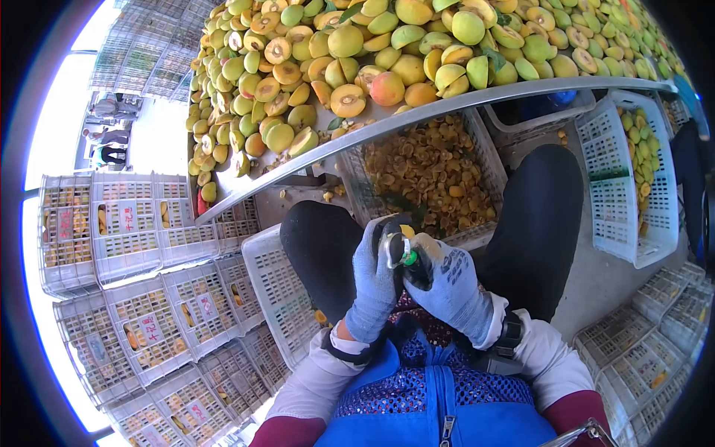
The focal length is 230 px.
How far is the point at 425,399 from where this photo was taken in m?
0.176

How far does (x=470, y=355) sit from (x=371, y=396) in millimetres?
144

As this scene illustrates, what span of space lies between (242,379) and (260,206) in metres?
0.825

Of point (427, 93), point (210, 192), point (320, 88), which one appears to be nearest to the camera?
point (427, 93)

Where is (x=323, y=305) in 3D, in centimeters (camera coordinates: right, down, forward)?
(-9.7, 15.3, 42.5)

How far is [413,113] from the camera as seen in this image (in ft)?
1.031

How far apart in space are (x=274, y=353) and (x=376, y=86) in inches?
46.92

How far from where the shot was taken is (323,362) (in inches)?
11.03

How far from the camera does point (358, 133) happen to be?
13.57 inches

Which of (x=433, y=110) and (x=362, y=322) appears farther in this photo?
(x=433, y=110)

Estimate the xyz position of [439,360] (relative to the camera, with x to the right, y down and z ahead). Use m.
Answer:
(0.083, 0.169, 0.246)

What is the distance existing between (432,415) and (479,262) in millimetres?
298

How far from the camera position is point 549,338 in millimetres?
223

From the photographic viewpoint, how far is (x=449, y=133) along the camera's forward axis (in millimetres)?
579

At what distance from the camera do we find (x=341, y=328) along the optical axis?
29.2 cm

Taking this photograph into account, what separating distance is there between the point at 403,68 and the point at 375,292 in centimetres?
35.6

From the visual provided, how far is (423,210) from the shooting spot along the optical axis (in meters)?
0.674

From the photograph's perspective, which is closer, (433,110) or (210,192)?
(433,110)

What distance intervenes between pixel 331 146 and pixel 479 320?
0.339 metres

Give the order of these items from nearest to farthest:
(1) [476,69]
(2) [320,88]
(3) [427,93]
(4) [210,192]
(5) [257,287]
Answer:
(1) [476,69]
(3) [427,93]
(2) [320,88]
(4) [210,192]
(5) [257,287]

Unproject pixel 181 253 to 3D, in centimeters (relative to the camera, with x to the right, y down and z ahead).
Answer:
(-68.7, 9.3, 60.0)

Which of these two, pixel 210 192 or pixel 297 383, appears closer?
pixel 297 383

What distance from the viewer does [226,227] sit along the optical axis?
32.80 inches
